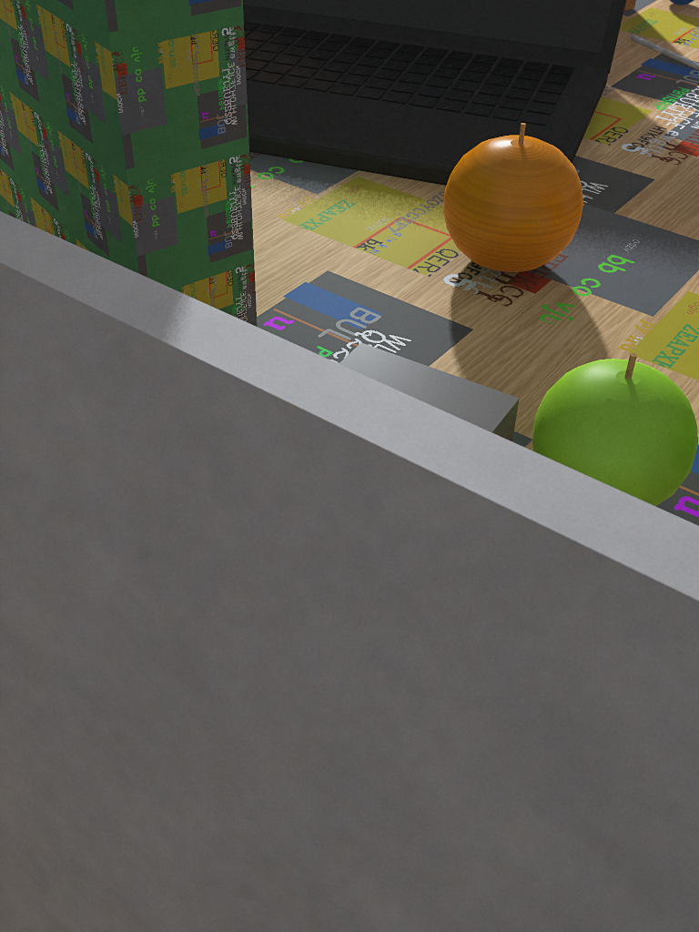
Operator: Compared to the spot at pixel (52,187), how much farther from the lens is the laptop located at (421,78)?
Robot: approx. 26.5 centimetres
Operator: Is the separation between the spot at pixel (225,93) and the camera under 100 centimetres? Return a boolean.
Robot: true
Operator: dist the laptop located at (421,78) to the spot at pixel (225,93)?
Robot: approx. 37.0 centimetres
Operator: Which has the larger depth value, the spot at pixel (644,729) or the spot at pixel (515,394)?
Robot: the spot at pixel (515,394)
